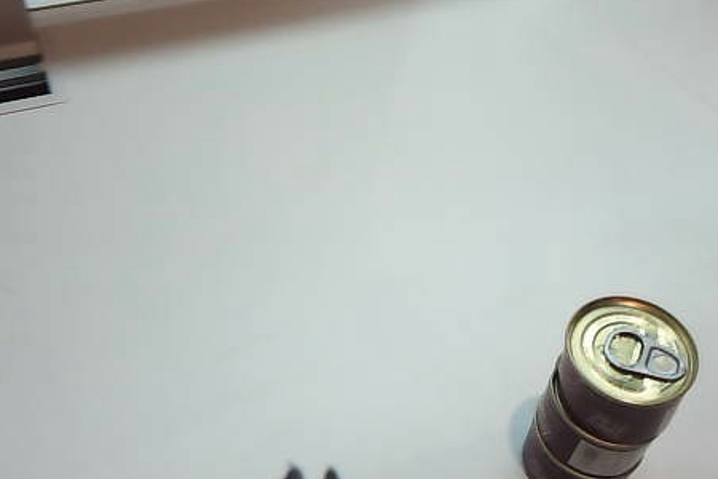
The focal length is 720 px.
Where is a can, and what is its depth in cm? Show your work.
Location: (629, 361)
Endpoints: (591, 433), (655, 304)
Size in pixels = sqrt((655 - 591)**2 + (433 - 304)**2) = 144 px
True size ~ 6.3 cm
Depth = focal length * true size / size in pixels = 720 * 6.3 / 144 = 31.5 cm
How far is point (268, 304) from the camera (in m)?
0.446
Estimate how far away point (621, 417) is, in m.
0.303
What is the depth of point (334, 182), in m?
0.532
